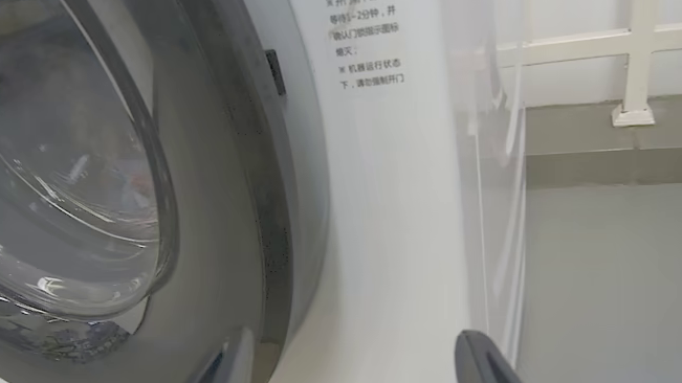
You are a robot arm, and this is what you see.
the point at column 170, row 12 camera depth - 19 centimetres
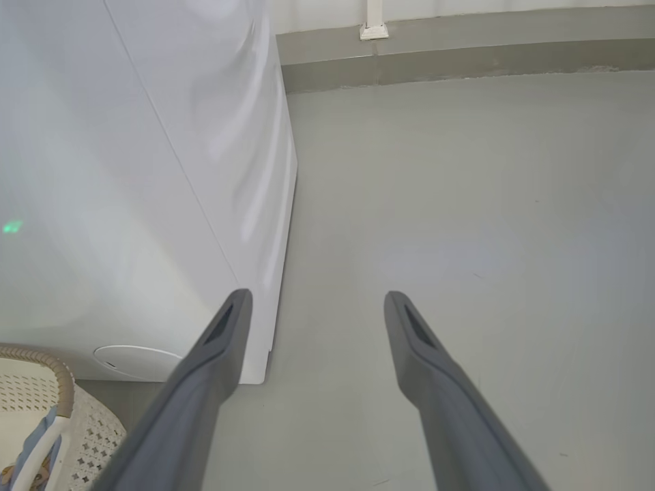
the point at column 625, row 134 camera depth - 59 centimetres
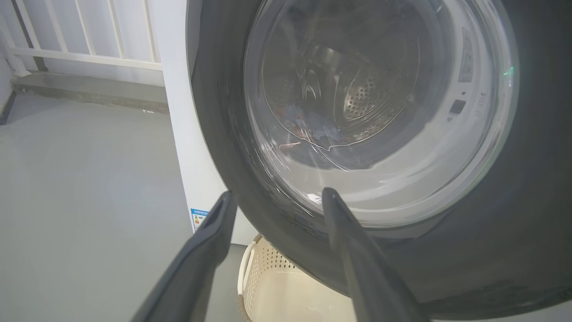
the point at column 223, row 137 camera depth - 35 centimetres
